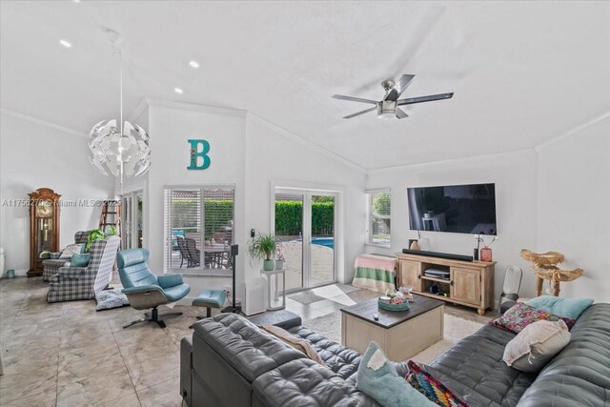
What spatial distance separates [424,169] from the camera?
18.1 feet

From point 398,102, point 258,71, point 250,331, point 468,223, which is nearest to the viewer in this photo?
point 250,331

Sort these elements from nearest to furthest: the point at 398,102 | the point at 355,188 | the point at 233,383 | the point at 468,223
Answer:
the point at 233,383 → the point at 398,102 → the point at 468,223 → the point at 355,188

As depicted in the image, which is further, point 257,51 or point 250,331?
point 257,51

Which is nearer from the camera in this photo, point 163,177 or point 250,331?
point 250,331

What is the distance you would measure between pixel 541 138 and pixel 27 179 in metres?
10.2

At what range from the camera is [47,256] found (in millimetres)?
6633

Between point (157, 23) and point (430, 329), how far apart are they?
14.5 ft

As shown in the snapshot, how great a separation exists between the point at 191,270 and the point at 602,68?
5.69 meters

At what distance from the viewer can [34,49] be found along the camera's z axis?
3799mm

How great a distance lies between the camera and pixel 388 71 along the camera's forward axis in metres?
2.97

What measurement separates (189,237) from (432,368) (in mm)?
4263

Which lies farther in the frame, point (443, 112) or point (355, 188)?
point (355, 188)

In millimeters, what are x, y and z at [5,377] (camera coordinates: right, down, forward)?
(-2879, 1675, 2766)

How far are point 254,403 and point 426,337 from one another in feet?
8.71

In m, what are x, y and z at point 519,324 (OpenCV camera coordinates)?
(1.99, 1.12, 2.67)

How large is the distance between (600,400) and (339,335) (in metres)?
2.71

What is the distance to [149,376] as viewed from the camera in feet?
9.18

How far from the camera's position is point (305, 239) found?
577 cm

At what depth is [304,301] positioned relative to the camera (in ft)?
16.7

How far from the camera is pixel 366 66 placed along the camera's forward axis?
9.59 feet

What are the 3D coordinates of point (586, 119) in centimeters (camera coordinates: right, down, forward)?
(312, -93, 319)

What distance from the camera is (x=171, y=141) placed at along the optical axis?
4.95 meters
